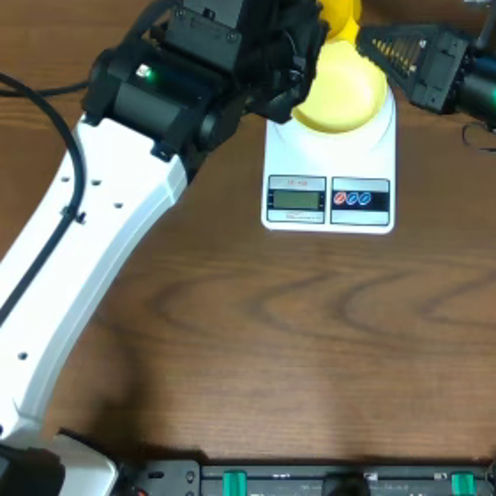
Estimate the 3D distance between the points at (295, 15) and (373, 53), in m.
0.102
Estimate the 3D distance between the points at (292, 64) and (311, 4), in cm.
4.7
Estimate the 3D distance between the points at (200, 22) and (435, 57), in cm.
22.4
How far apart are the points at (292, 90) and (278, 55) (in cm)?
4.9
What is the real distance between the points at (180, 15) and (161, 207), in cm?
12.3
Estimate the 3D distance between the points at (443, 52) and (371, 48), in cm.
6.8
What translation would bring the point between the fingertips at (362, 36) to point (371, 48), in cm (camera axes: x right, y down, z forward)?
0.7, 1.2, -0.9
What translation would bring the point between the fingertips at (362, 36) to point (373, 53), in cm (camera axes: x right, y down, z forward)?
0.8, 1.7, -1.0
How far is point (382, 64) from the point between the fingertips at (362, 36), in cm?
3.4
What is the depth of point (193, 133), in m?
0.470
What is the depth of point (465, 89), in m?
0.635
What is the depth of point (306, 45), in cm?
61.5
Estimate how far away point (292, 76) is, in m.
0.628
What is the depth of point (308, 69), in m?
0.635
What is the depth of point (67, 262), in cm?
43.3
